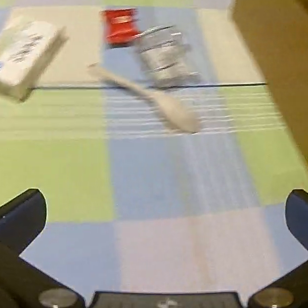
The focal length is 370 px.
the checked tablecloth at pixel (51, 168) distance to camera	0.349 m
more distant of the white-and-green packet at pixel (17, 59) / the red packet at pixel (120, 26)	the red packet
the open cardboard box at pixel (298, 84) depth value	0.401 m
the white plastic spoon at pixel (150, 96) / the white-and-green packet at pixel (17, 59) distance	0.164 m
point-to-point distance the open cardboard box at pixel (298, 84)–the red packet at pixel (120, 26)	0.246 m
